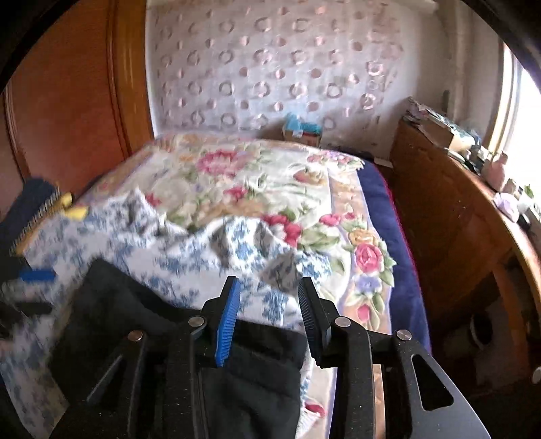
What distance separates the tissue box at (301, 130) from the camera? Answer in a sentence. The depth of the tissue box at (301, 130) is 1.540 m.
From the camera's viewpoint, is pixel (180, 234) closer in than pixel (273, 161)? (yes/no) Yes.
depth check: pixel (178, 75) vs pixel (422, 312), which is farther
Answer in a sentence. As for pixel (178, 75) and pixel (422, 312), the farther away is pixel (178, 75).
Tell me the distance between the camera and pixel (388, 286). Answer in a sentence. The camera is separated from pixel (388, 286) by 0.549 m.
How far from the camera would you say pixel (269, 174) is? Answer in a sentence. The photo places pixel (269, 174) at a depth of 0.951 m.
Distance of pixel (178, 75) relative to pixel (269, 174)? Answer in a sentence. Going straight from pixel (269, 174) to pixel (178, 75) covers 1.490 m.
